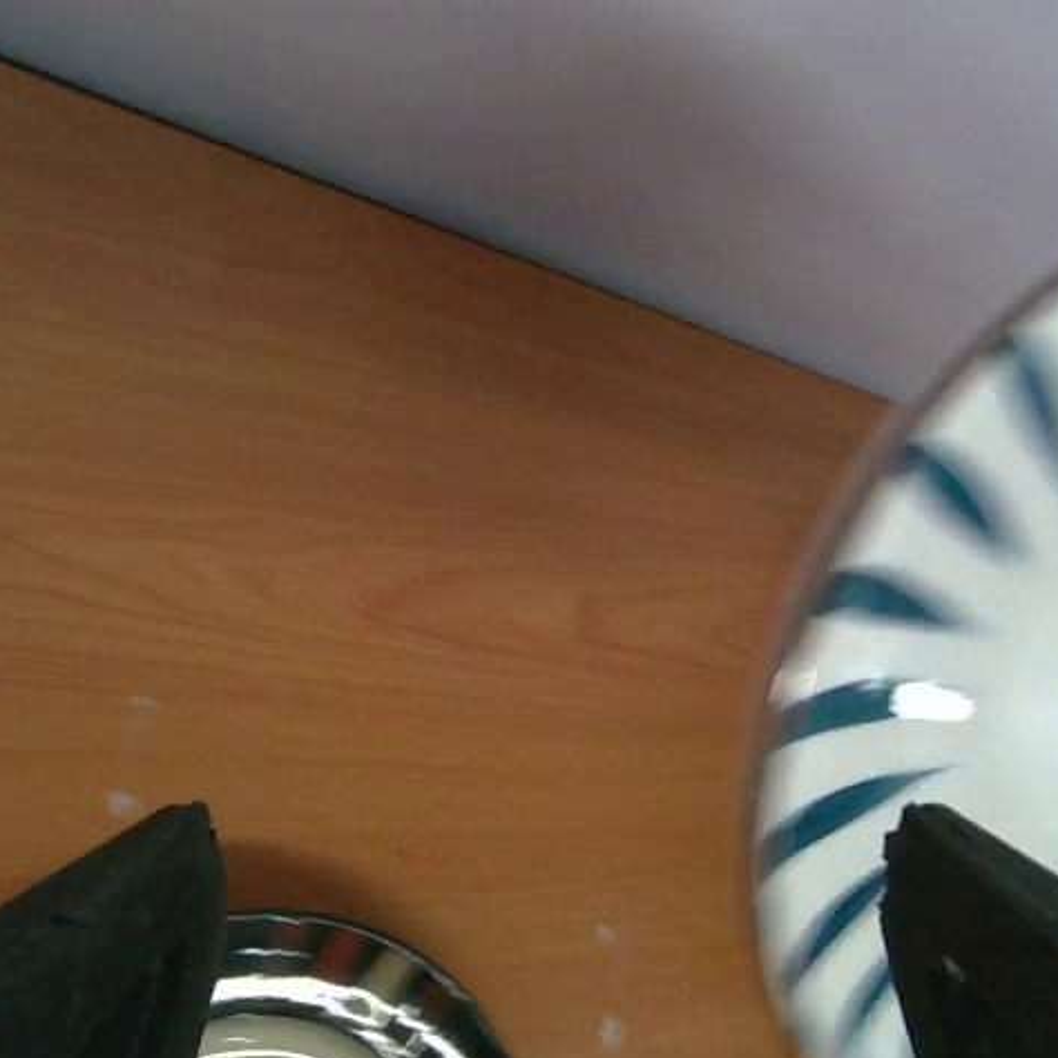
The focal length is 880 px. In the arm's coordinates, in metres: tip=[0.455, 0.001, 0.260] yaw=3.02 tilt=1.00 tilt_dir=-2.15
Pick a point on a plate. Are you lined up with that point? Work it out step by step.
Plate: at (1027, 641)
Where the gripper would land, going straight down: (129, 903)
Gap right in the image ≈ 0.116 m
Gap up in the image ≈ 0.045 m
Image right, in the arm's axes = (cos(yaw), sin(yaw)) = (cos(3.02), sin(3.02)) = (-0.993, 0.121)
Image up, in the arm's axes = (-sin(yaw), cos(yaw)) = (-0.121, -0.993)
Move = gap right * image right + gap up * image up = 0.116 * (-0.993, 0.121) + 0.045 * (-0.121, -0.993) = (-0.121, -0.031) m
Target = tip + move = (0.455, 0.001) + (-0.121, -0.031) = (0.334, -0.030) m
Length of the move = sqrt((-0.121)^2 + (-0.031)^2) = 0.125 m
Lined up (within 0.02 m)? 0.125 >= 0.02, so no
